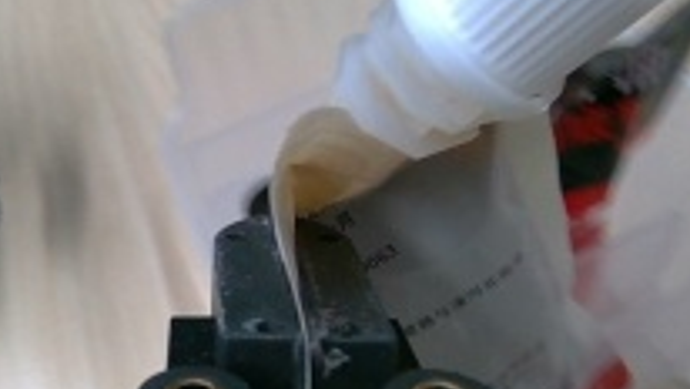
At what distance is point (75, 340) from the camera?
0.294m

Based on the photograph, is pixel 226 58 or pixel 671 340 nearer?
pixel 671 340

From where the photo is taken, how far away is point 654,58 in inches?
7.05

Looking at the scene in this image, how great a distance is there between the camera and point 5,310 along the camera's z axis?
12.10 inches

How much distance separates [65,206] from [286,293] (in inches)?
11.21

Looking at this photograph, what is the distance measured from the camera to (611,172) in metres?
0.200

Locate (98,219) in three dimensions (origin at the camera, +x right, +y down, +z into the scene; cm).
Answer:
(-11.7, 1.2, 33.4)

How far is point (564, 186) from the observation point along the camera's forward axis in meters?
0.198

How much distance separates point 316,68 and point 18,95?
0.196 m

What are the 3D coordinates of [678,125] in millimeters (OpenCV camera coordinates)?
(92, -19, 228)

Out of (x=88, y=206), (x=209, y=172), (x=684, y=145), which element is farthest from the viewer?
(x=88, y=206)

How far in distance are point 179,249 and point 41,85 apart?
0.161 metres

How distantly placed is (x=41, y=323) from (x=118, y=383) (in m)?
0.051

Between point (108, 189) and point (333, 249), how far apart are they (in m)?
0.269

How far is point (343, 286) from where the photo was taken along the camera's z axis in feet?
0.297

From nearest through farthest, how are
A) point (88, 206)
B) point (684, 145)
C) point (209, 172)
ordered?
1. point (684, 145)
2. point (209, 172)
3. point (88, 206)

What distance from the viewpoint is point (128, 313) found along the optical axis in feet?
0.981

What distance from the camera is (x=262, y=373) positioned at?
0.258 feet

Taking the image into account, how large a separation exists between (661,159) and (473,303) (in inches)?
5.14

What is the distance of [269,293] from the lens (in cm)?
8.8

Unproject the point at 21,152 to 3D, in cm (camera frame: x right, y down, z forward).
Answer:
(-17.4, -2.3, 37.0)

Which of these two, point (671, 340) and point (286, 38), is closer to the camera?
point (671, 340)
